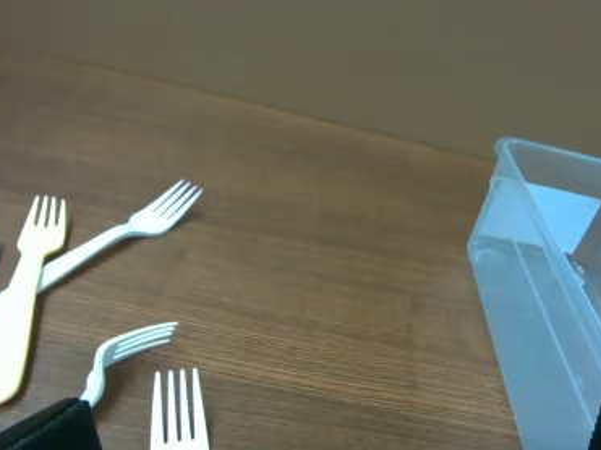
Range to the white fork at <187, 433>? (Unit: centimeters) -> 25.6 centimeters, roughly.
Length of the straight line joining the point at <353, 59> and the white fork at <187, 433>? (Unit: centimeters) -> Looks like 43.4 centimeters.
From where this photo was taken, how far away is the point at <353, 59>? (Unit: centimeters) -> Close to 56.9 centimeters.
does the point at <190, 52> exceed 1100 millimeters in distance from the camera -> No
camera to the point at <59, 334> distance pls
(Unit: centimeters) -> The camera is 29.6 centimeters from the point at <59, 334>.
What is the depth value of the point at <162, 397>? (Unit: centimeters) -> Around 27.2 centimeters.
